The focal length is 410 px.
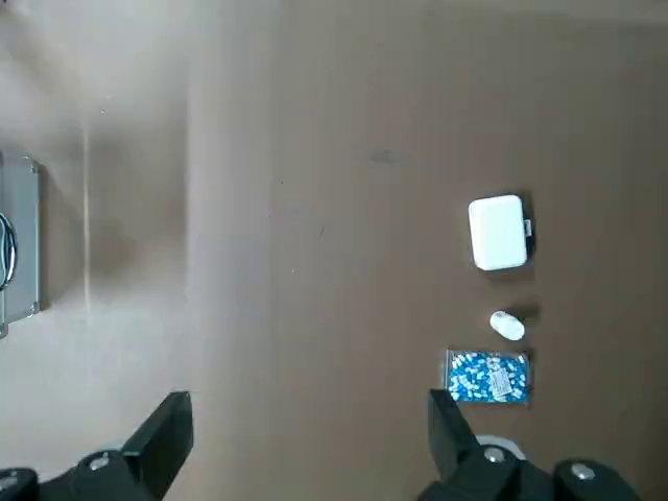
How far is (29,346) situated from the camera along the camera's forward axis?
66.0 cm

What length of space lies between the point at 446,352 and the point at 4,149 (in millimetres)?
770

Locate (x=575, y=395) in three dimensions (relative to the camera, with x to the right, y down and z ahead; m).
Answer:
(0.395, 0.235, 0.659)

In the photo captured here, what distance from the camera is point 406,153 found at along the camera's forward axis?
24.63 inches

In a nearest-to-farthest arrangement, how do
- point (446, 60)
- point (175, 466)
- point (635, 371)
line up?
point (175, 466) → point (446, 60) → point (635, 371)

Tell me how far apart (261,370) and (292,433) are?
12.1 centimetres

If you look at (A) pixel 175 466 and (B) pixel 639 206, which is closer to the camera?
(A) pixel 175 466

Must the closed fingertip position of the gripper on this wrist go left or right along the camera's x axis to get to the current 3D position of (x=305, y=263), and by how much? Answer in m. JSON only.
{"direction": "left", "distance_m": 0.039}

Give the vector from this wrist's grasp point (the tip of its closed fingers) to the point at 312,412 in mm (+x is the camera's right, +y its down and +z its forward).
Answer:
(-29, 211, 510)

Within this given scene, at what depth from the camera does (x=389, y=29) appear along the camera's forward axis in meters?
0.61

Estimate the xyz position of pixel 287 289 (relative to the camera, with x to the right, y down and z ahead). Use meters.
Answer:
(-0.076, 0.060, 0.647)

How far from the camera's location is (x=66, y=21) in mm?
612

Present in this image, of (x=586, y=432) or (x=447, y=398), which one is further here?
(x=586, y=432)

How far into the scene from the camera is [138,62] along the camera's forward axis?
616 mm

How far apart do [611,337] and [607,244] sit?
15.2cm

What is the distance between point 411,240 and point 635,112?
0.39m

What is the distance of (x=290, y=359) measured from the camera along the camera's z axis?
658 mm

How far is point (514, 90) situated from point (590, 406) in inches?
20.69

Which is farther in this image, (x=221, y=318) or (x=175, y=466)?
(x=221, y=318)

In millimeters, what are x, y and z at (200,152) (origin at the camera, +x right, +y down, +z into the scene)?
(-210, -155, 628)

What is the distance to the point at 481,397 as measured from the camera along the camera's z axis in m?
0.65

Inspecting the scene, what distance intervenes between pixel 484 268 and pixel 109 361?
62.2cm

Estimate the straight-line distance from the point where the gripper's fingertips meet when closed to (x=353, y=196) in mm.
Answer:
498

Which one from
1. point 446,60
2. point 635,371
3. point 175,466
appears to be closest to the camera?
point 175,466

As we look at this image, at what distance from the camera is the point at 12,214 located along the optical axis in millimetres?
582

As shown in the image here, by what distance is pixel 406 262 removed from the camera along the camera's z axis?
641 mm

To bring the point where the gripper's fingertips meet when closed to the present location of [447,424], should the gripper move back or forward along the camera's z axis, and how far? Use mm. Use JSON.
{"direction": "back", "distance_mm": 42}
